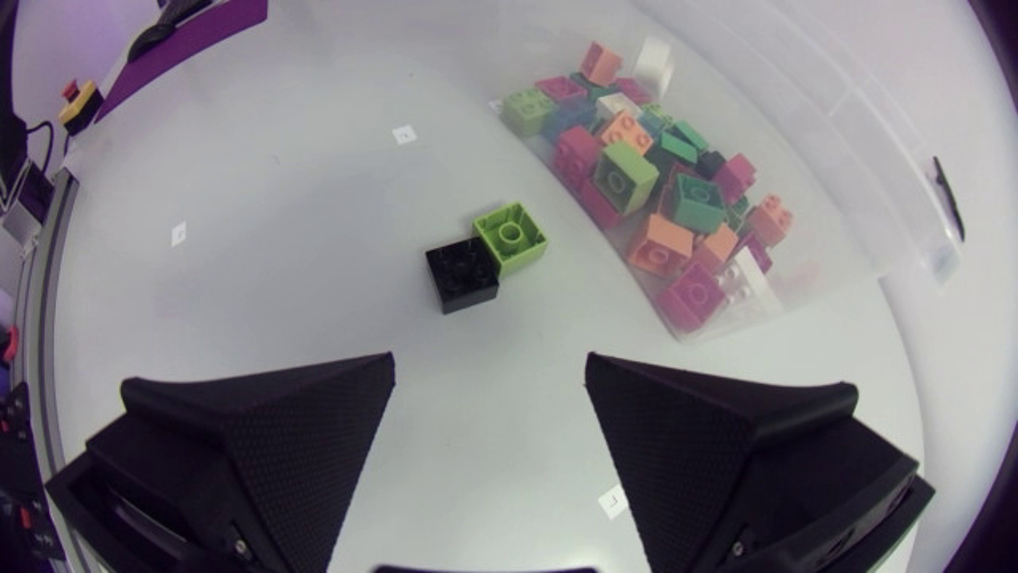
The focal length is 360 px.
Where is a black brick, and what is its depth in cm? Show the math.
Pixel: (463, 271)
Edges: (434, 284), (497, 262)
Apparent size = sqrt((497 - 434)^2 + (284 - 262)^2) = 67 px
Real size: about 3.6 cm
Depth = focal length * real size / apparent size = 360 * 3.6 / 67 = 19.3 cm
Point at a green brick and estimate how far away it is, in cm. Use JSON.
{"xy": [509, 237], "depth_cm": 21.0}
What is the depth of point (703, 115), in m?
0.115
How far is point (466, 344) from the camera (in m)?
0.193
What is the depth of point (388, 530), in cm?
14.3
